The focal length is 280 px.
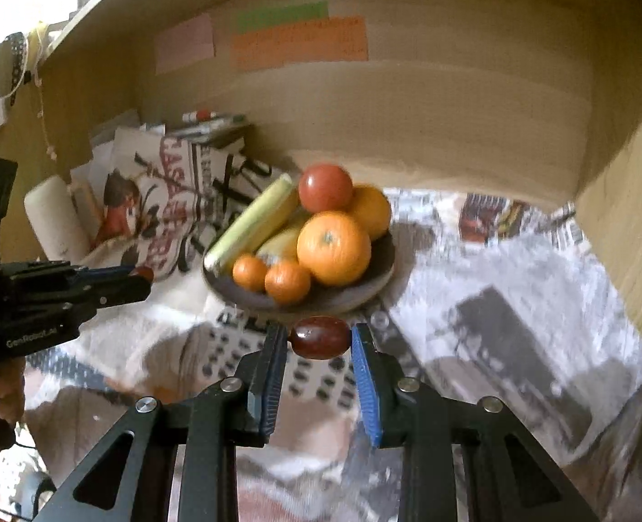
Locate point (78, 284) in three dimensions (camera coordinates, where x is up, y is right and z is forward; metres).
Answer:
(-0.014, -0.149, 0.124)

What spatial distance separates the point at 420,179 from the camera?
36.5 centimetres

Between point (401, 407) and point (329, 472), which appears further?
point (329, 472)

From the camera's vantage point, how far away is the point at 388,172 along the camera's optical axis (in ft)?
1.236

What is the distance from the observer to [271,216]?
0.832 feet

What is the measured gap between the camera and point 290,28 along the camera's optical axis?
0.284m

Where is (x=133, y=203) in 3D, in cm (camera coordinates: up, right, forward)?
(8.8, -28.3, 35.0)

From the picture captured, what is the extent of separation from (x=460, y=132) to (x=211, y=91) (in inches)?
15.10

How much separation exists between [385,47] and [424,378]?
361 millimetres

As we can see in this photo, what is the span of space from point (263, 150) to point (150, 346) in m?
0.335

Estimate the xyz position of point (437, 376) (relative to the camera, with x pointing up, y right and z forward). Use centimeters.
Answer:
(-8.3, 8.4, 17.8)

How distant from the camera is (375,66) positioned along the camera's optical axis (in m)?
0.290

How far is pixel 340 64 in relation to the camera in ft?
0.991

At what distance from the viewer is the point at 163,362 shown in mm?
192

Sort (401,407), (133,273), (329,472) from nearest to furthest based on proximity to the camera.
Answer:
1. (401,407)
2. (329,472)
3. (133,273)

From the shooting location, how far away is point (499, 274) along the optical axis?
0.257 m

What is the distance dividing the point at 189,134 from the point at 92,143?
9.82 inches

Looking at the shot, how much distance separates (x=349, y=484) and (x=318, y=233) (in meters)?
0.186

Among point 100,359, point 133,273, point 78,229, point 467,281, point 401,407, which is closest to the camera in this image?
point 401,407

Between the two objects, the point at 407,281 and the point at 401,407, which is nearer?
the point at 401,407

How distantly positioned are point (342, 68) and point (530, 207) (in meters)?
0.322

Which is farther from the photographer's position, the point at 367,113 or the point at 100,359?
the point at 367,113

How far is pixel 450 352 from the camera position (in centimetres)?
19.3
